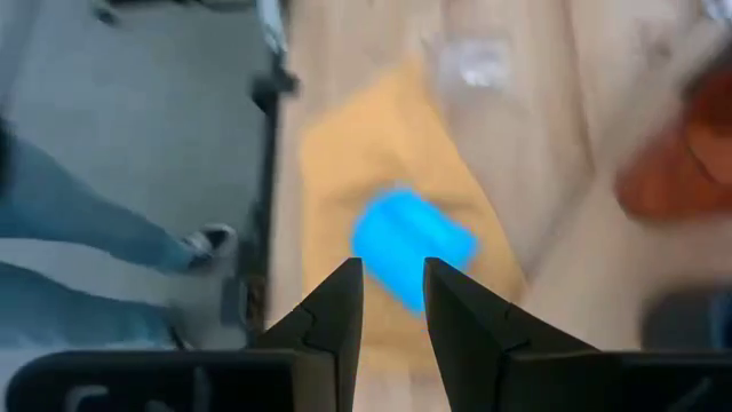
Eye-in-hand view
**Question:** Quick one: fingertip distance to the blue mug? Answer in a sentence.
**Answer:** Distance is 7.3 in.

